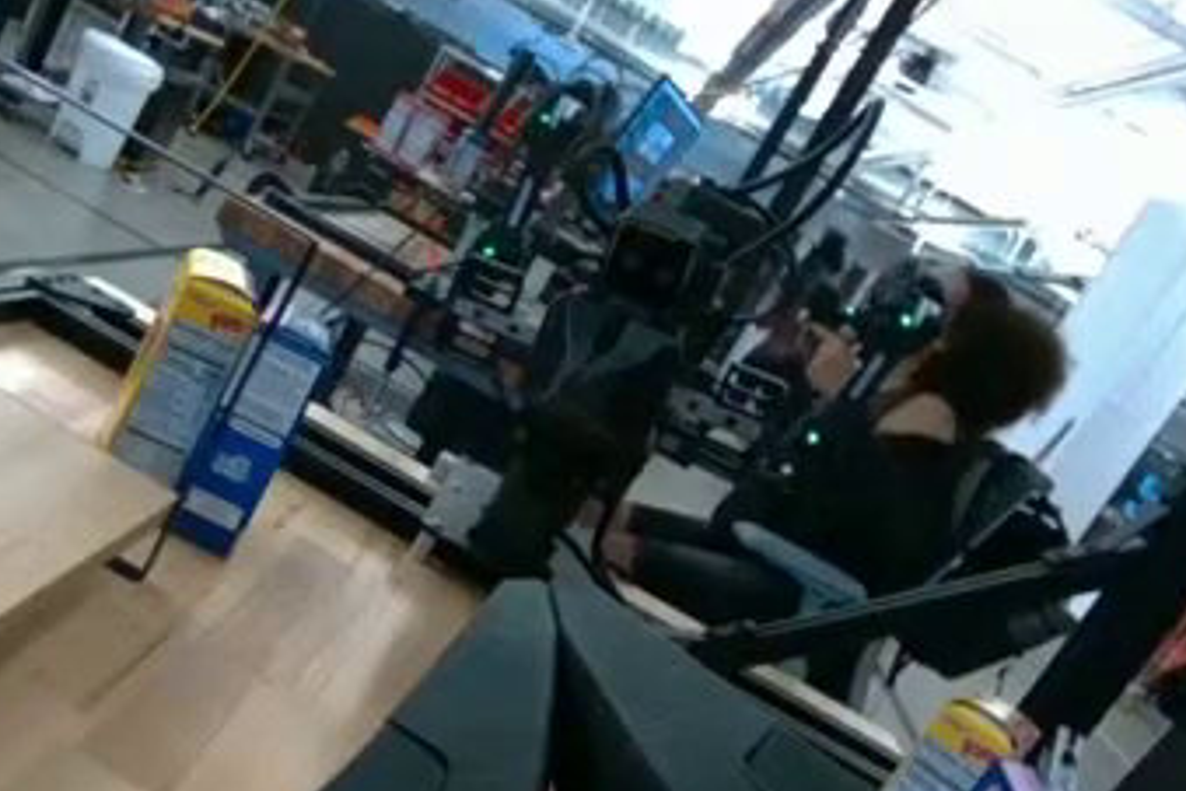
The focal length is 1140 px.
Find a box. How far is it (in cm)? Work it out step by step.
Position in the image: (232, 467)
Endpoints: (197, 540), (305, 324)
Size in the image = sqrt((305 - 197)^2 + (540 - 324)^2) = 241 px
True size: about 12.7 cm
Distance = focal length * true size / size in the image = 1140 * 12.7 / 241 = 60.1 cm
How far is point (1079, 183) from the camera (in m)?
4.787
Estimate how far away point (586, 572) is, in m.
0.766
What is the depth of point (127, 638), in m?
0.484
